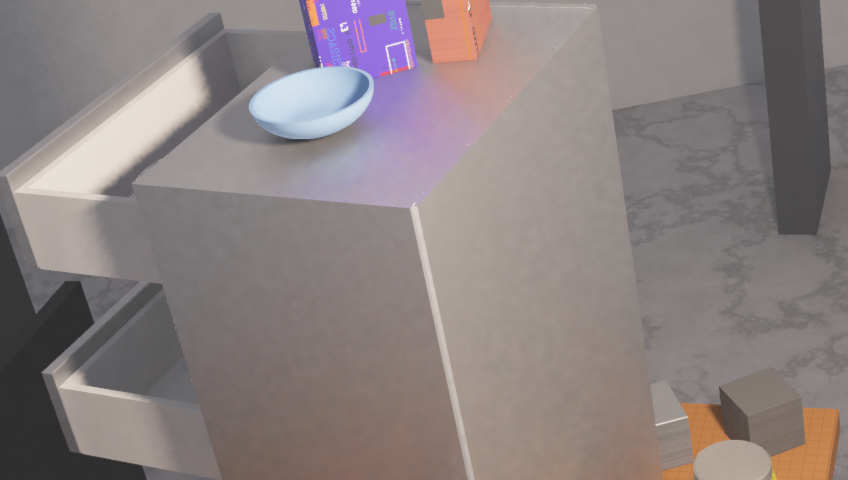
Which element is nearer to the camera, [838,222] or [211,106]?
[211,106]

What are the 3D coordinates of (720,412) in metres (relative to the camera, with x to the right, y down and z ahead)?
(0.303, 0.176, 1.676)

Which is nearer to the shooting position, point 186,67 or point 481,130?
point 481,130

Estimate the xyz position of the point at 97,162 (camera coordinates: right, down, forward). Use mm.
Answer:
(-276, -66, 1385)

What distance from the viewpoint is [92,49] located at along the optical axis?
383.5 cm

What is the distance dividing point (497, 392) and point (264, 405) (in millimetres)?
186

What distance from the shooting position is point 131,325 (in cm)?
148.9

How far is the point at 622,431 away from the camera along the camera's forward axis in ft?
4.887

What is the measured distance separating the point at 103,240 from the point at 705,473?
56.0 centimetres

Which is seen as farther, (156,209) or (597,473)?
(597,473)

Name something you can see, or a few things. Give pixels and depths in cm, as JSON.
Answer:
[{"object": "bowl", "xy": [313, 102], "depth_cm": 127.7}, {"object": "cube", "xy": [763, 412], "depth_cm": 157.2}]

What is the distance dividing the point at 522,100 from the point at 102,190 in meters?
0.385

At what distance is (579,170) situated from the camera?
53.18 inches

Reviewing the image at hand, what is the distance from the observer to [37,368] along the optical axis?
1806mm

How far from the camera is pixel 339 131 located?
48.69 inches

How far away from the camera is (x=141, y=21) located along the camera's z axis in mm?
3809

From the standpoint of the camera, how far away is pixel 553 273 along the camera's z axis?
1.322 metres

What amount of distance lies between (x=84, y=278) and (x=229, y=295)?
8.499ft
